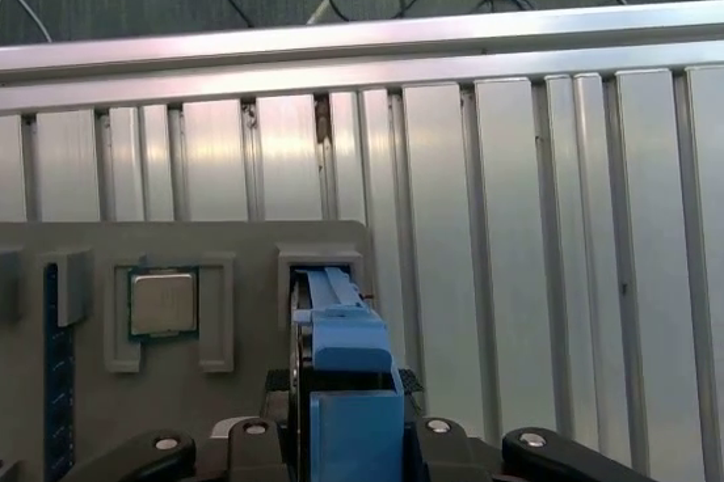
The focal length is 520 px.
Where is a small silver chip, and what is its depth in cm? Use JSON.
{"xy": [164, 304], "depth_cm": 26.3}
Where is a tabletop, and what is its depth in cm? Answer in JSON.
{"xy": [517, 267], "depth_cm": 28.4}
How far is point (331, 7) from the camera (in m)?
1.136
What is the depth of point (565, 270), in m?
0.284
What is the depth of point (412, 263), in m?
0.285
